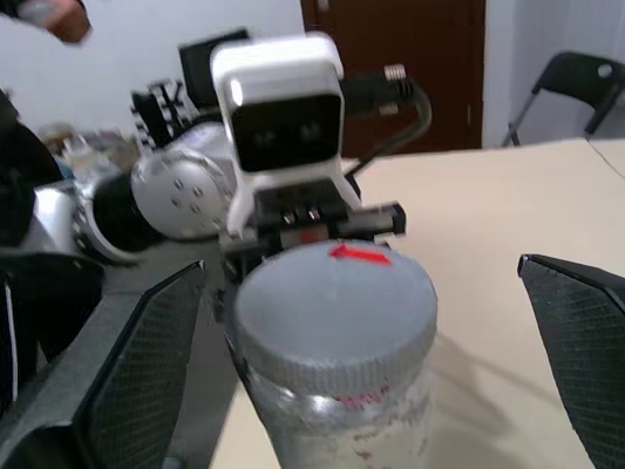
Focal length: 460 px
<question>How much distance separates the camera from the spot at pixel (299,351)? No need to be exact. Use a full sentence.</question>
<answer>Relative to the camera, the spot at pixel (299,351) sits at a depth of 0.10 metres.</answer>
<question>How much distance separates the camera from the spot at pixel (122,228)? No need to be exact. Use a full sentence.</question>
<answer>Relative to the camera, the spot at pixel (122,228) sits at a depth of 0.31 metres.</answer>
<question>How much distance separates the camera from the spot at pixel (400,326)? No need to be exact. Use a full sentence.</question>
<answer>Relative to the camera, the spot at pixel (400,326) sits at a depth of 0.10 metres.</answer>
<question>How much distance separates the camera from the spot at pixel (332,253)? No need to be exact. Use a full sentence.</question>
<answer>Relative to the camera, the spot at pixel (332,253) sits at a depth of 0.13 metres.</answer>
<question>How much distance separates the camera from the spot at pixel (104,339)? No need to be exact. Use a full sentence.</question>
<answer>Relative to the camera, the spot at pixel (104,339) sits at a depth of 0.07 metres.</answer>
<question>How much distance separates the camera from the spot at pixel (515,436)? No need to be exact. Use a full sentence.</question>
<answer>Relative to the camera, the spot at pixel (515,436) sits at a depth of 0.27 metres.</answer>
